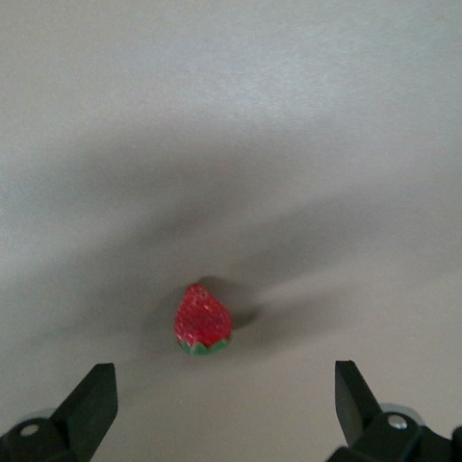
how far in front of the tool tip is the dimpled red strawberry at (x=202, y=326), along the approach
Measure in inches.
~1.3 inches
